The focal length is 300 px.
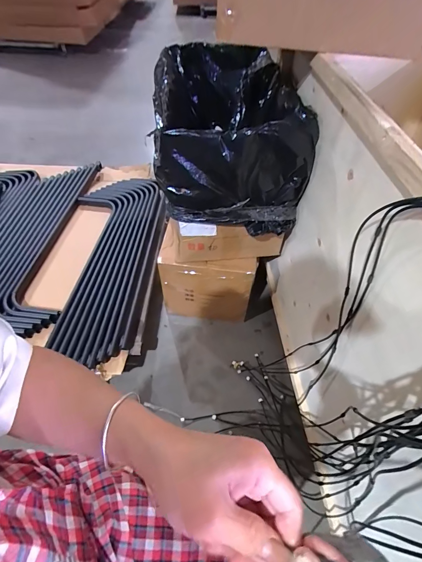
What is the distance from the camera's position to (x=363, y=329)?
0.554 m

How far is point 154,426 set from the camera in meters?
0.215

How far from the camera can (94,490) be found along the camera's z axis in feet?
1.216

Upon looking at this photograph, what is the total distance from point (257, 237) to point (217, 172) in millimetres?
269

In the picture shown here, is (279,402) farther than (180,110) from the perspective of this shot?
No

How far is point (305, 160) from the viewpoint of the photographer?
2.295 ft

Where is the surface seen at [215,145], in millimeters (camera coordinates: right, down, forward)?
(8, -286, 641)

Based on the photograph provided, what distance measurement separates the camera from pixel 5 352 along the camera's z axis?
10.19 inches

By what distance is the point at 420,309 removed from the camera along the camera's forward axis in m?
0.414

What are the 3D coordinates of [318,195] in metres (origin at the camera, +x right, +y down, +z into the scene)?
(0.267, -0.212, 0.757)

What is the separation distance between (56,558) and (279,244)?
856mm

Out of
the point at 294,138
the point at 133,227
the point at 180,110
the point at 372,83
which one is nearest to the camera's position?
the point at 294,138

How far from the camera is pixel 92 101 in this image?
2.271 meters

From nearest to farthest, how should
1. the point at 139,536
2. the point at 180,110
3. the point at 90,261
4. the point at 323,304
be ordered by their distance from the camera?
1. the point at 139,536
2. the point at 323,304
3. the point at 180,110
4. the point at 90,261

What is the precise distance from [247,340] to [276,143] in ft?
2.391

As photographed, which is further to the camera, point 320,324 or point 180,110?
point 180,110

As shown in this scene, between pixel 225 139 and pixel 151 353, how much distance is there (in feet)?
2.571

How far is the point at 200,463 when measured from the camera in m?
0.188

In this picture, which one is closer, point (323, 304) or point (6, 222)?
point (323, 304)

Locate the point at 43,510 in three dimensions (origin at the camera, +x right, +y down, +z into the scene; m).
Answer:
(-0.119, 0.163, 0.217)

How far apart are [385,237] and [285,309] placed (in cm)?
56.8

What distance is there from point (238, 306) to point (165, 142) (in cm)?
63.0

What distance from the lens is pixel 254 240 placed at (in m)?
0.908
